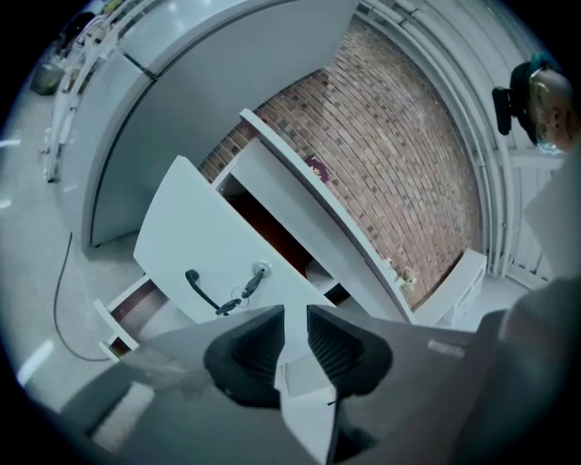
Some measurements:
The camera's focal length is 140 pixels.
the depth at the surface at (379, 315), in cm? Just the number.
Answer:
33.4
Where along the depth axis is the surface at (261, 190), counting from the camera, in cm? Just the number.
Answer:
23.1
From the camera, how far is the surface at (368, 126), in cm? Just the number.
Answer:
65.2
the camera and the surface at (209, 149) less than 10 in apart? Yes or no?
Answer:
No.
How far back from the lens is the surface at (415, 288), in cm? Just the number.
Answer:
99.9
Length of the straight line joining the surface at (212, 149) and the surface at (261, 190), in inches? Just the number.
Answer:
25.2
